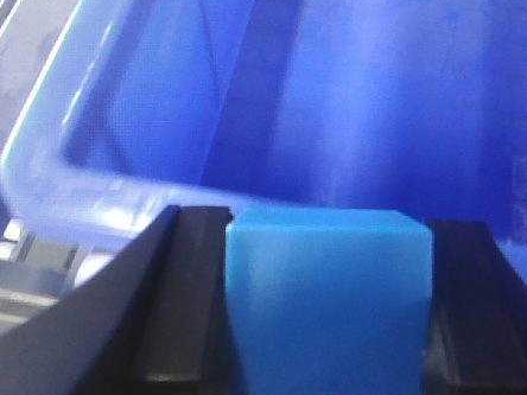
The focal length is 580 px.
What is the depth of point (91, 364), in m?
0.065
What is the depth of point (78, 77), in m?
0.187
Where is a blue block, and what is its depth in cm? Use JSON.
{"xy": [329, 286], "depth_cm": 9.3}
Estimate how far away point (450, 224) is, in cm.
11.0
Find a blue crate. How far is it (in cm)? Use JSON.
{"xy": [426, 44], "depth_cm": 42.1}
